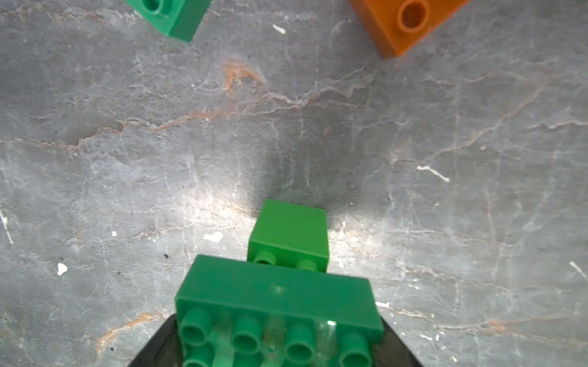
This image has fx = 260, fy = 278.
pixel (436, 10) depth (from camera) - 9 cm
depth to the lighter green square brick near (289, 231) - 11 cm
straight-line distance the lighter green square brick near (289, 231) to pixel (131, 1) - 10 cm
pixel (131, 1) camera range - 9 cm
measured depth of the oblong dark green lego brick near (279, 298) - 8 cm
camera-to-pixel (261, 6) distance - 10 cm
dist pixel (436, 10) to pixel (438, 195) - 7 cm
